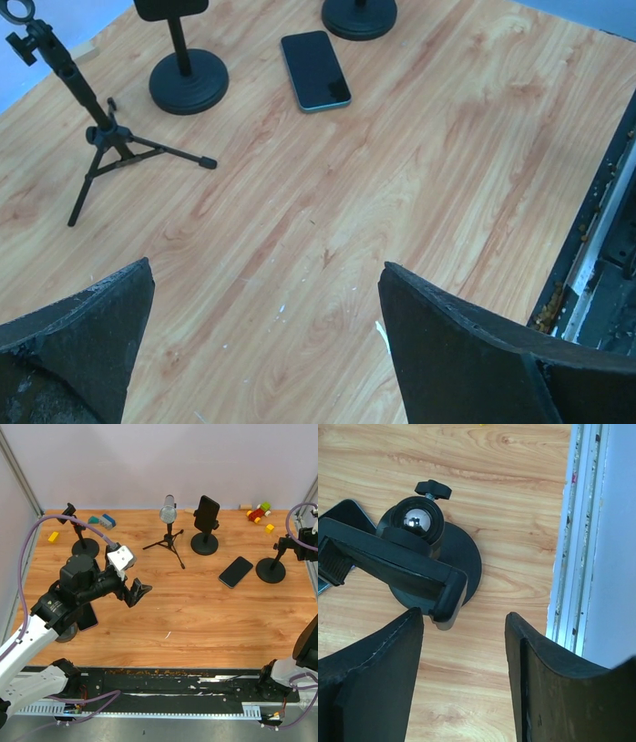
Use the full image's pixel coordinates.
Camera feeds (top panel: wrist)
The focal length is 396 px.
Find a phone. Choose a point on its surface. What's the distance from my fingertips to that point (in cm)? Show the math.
Where the fingertips would meet: pixel (265, 268), depth ≈ 14.9 cm
Phone: pixel (316, 69), depth ≈ 54.6 cm
Forward = object depth − fingertip depth = 54.6 − 14.9 = 39.7 cm
Right of the fingertips ≈ 6.7 cm
Down from the fingertips ≈ -23.0 cm
Straight-line distance = √(forward² + right² + down²) = √(39.7² + 6.7² + (-23.0)²) = 46.4 cm
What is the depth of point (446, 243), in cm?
43.5
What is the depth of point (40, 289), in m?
0.444
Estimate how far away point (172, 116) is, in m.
0.538
